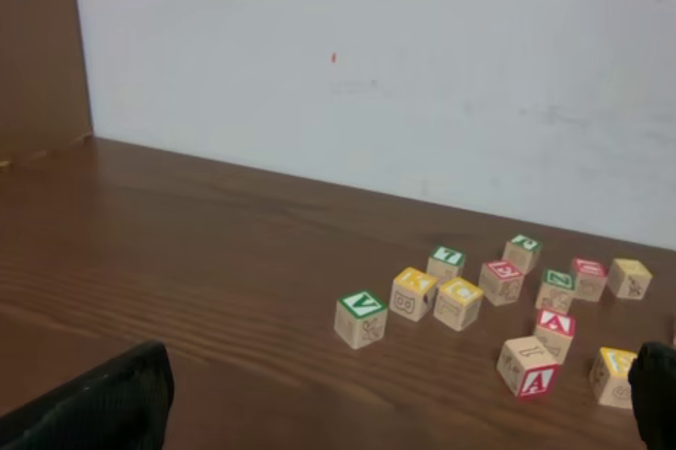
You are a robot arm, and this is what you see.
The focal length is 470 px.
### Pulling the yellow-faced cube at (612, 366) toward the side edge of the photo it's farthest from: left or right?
Left

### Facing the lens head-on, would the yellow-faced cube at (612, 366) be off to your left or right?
Left

